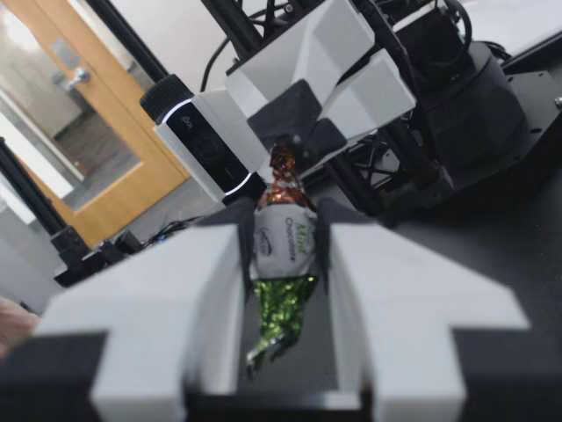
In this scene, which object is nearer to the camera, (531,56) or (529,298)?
(529,298)

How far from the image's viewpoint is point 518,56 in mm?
719

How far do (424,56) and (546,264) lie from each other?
24.8 centimetres

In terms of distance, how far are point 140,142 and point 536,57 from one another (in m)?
3.22

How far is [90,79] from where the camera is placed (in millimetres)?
3472

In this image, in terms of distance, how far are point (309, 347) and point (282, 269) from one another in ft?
1.41

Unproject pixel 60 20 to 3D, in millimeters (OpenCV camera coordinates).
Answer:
(-1299, -1182, 3325)

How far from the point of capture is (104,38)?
336.9 centimetres

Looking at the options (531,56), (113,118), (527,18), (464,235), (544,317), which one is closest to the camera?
(544,317)

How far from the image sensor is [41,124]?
145.62 inches

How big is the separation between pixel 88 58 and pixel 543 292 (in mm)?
3442

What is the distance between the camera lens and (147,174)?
3796mm

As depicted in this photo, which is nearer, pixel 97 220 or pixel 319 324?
pixel 319 324

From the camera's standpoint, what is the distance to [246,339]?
1.967ft

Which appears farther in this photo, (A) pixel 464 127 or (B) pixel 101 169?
(B) pixel 101 169

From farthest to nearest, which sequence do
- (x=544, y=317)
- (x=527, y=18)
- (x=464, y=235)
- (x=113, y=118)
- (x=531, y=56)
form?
(x=113, y=118), (x=527, y=18), (x=531, y=56), (x=464, y=235), (x=544, y=317)

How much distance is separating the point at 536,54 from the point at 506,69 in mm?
42

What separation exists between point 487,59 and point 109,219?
362.8 cm

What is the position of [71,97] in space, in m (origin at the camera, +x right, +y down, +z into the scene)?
(-1.330, -0.784, 3.594)

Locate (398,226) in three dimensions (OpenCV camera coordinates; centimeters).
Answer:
(12.7, 0.8, 59.4)

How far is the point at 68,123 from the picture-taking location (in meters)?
3.69

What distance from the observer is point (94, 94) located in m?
3.51

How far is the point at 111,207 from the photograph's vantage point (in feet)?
12.74
